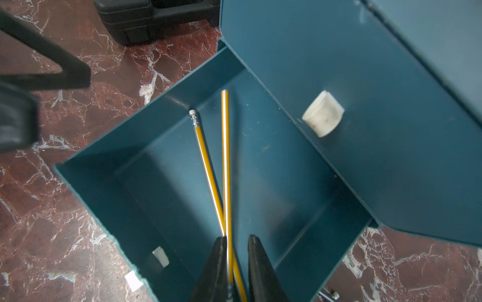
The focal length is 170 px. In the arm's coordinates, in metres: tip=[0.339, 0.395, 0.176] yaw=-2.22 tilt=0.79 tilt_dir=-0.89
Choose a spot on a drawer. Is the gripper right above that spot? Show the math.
Drawer: pixel (136, 177)
Spot straight below the gripper: (237, 245)
Error right in the image ≈ -0.086 m
Error up in the image ≈ 0.044 m
Image right, in the arm's axes = (cos(yaw), sin(yaw)) = (cos(-2.22), sin(-2.22)) = (-0.605, -0.797)
Image up, in the arm's axes = (-sin(yaw), cos(yaw)) = (0.797, -0.605)
Move = error right · image right + error up · image up = -0.086 · (-0.605, -0.797) + 0.044 · (0.797, -0.605) = (0.087, 0.042) m
Goal = tip + move = (0.339, 0.395) + (0.087, 0.042) = (0.426, 0.437) m
Length of the move = √(0.087² + 0.042²) = 0.097 m
Lined up (within 0.02 m)? 0.097 ≥ 0.02, so no
